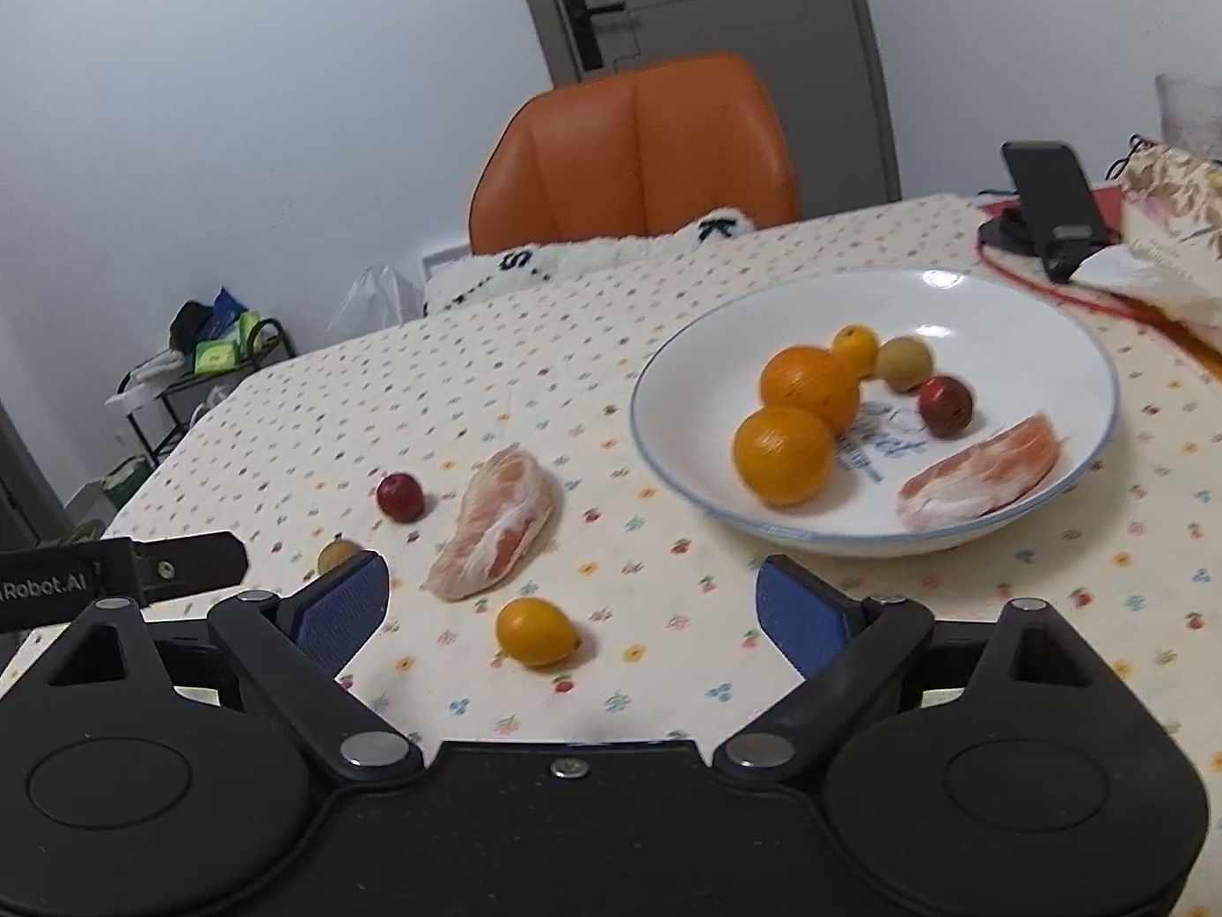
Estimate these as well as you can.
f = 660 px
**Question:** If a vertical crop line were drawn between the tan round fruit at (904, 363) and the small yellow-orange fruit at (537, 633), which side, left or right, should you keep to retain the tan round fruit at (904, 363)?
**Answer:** right

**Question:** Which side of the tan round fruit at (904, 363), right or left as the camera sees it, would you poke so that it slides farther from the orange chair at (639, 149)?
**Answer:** left

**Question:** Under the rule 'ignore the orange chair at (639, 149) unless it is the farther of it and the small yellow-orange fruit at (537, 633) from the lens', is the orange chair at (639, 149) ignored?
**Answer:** no

